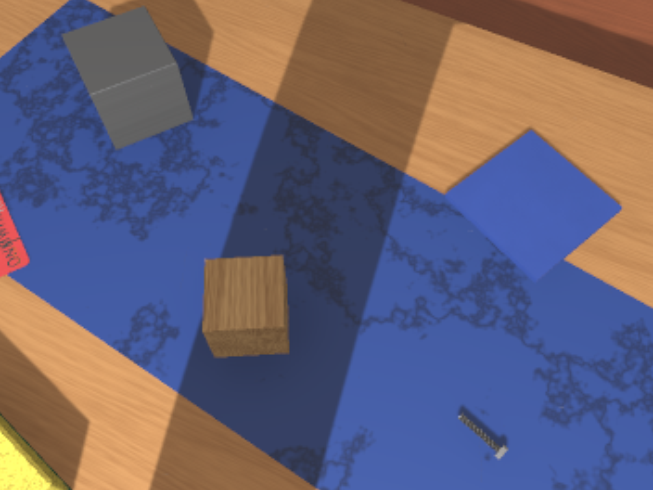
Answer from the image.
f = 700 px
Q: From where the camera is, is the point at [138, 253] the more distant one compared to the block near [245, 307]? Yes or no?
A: yes
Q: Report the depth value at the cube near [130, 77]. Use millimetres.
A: roughly 474 mm
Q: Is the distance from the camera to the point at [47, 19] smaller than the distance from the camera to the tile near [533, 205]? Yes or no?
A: no
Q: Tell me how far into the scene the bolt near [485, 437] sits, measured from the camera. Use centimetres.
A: roughly 40.9 cm
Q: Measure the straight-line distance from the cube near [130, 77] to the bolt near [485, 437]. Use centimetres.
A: roughly 32.4 cm
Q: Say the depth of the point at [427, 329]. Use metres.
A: roughly 0.449 m
